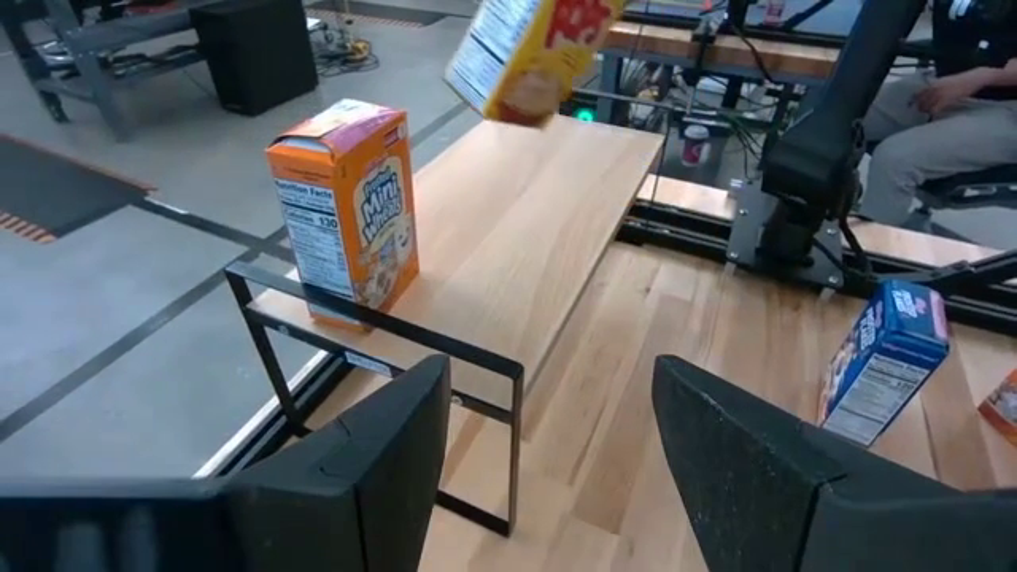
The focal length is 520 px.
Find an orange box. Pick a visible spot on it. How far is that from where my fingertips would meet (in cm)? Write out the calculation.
Where the fingertips would meet: pixel (559, 380), depth ≈ 11.0 cm
Orange box: pixel (340, 156), depth ≈ 25.0 cm
Ahead = object depth - fingertip depth = 25.0 - 11.0 = 14.0 cm
Right of the fingertips ≈ -9.3 cm
Down from the fingertips ≈ -8.4 cm
Distance = √(ahead² + right² + down²) = √(14.0² + (-9.3)² + (-8.4)²) = 18.8 cm
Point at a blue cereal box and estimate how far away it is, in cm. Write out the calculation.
Location: (895, 348)
Edge pixels: (847, 338), (919, 385)
Size in the image = √((919 - 847)² + (385 - 338)²) = 86 px
True size ≈ 6.7 cm
Distance = focal length × true size / size in the image = 520 × 6.7 / 86 = 40.5 cm
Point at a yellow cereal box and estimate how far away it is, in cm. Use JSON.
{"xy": [534, 38], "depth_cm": 29.0}
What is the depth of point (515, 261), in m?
0.383
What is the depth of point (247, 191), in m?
2.439
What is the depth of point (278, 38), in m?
3.120
